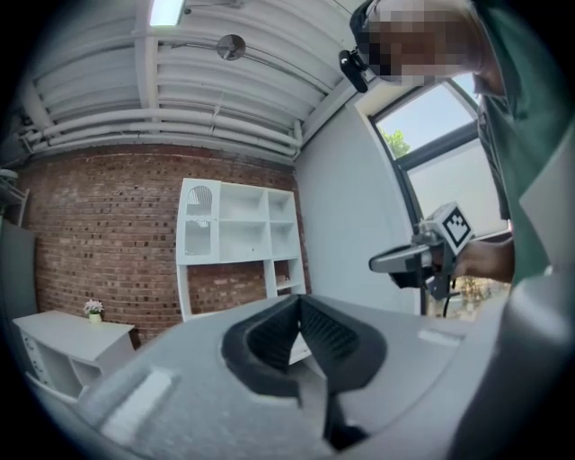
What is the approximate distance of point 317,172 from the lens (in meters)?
1.55

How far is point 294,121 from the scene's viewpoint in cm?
150.2

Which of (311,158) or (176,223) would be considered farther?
(311,158)

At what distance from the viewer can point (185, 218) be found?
818 mm

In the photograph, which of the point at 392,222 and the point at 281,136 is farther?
the point at 281,136

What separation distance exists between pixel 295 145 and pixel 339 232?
109.5cm

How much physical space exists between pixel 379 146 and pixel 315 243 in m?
1.16

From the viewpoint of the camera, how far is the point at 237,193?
1.22 metres

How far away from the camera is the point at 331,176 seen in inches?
53.65

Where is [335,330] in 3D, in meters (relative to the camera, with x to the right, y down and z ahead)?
(0.027, 0.064, 0.071)

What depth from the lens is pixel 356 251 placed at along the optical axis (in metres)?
1.13

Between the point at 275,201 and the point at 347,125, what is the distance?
112.9cm

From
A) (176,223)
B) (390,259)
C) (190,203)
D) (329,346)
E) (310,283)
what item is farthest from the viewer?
(310,283)

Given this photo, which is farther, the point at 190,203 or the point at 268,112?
the point at 268,112

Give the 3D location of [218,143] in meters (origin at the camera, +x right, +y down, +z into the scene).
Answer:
(-0.805, -0.925, 1.231)

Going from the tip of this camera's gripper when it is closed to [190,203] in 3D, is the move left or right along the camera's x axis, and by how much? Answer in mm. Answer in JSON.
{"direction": "left", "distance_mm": 765}

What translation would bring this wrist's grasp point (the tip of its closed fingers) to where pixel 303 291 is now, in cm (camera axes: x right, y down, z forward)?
(8.8, 53.4, 108.0)

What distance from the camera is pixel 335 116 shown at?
1.28m

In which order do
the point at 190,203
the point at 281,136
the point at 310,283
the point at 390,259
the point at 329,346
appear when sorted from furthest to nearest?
the point at 310,283
the point at 281,136
the point at 190,203
the point at 390,259
the point at 329,346

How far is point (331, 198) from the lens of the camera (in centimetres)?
137.6

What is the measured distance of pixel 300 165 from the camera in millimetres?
1830

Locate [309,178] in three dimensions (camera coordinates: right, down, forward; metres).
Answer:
(0.212, -0.638, 1.668)

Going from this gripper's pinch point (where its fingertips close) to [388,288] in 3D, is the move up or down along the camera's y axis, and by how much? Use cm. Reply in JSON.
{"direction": "down", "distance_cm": 41.2}

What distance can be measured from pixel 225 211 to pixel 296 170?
120.6 centimetres

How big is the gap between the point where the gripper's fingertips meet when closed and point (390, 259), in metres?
0.16

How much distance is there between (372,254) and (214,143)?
1891 mm

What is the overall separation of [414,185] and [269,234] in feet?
4.51
